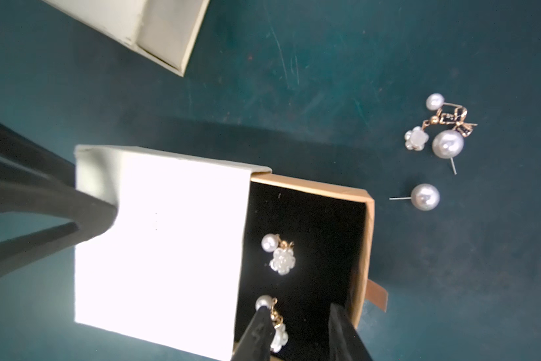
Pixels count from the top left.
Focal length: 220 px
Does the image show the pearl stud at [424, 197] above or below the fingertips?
above
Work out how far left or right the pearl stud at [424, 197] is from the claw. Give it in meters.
0.070 meters right
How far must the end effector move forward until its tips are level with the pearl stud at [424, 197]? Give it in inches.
~1.7 inches
